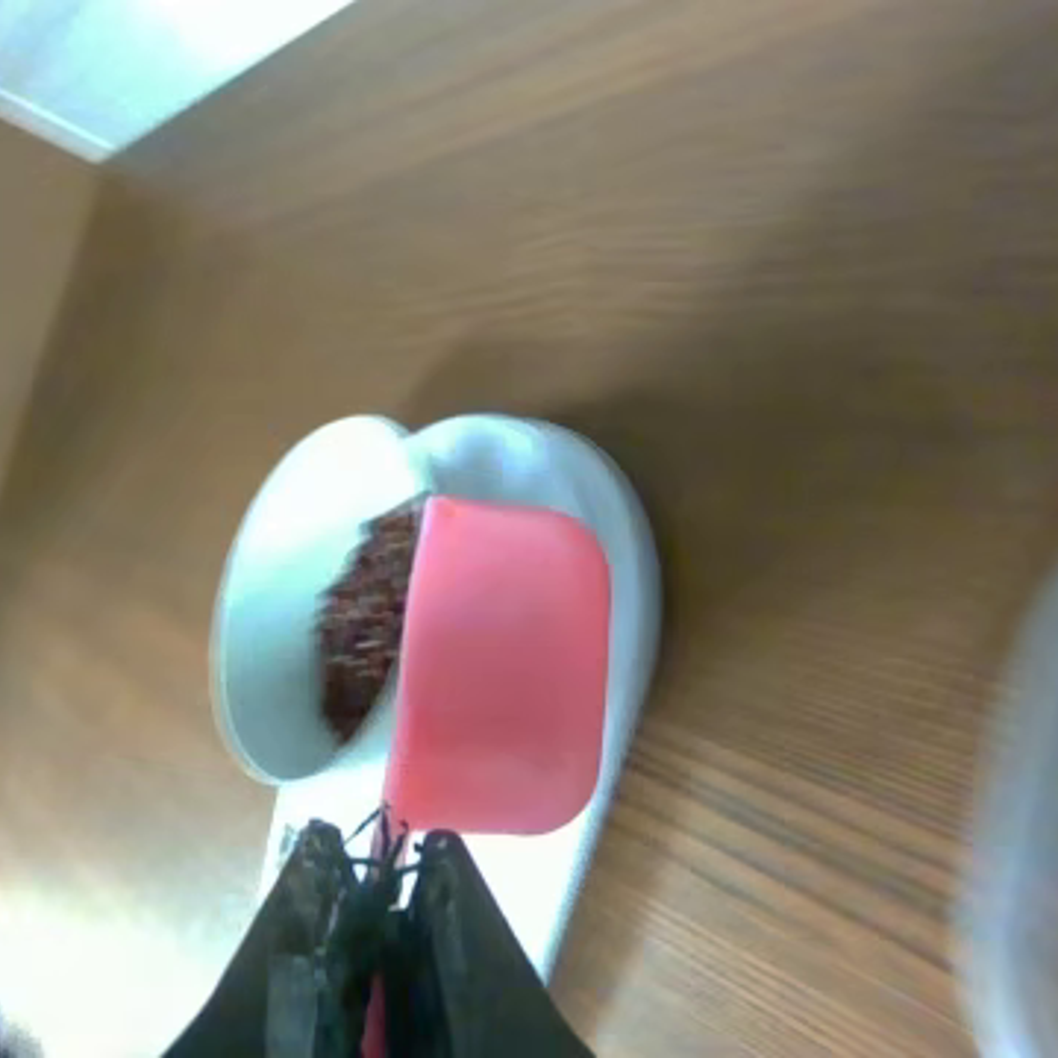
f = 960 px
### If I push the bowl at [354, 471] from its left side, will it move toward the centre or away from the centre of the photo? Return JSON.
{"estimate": "toward the centre"}

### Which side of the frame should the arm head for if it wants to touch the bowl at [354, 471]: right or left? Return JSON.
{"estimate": "left"}

